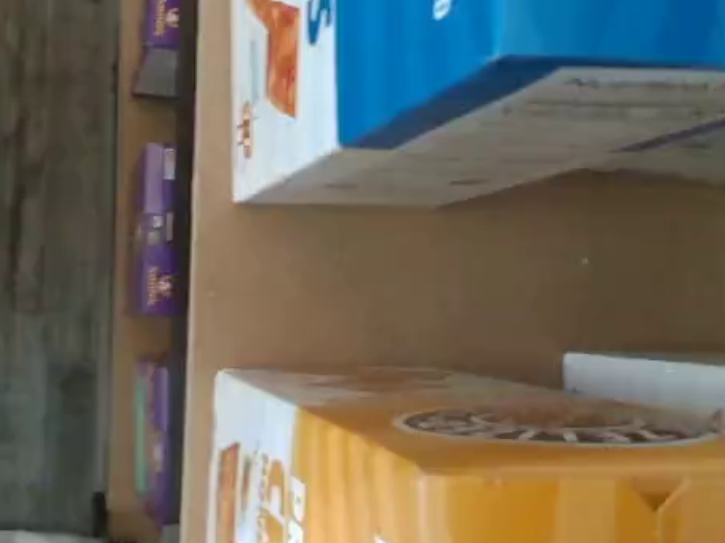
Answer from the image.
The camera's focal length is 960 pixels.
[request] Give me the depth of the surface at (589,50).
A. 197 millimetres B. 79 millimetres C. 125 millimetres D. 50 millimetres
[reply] C
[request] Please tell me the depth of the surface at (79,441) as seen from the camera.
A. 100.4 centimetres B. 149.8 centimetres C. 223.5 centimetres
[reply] A
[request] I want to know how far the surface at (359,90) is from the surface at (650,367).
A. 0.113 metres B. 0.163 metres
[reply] B
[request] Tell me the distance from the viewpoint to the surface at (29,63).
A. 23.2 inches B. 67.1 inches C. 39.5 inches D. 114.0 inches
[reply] C
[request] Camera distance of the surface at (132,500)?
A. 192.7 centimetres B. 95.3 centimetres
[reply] B
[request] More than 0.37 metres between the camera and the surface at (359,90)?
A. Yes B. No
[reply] B
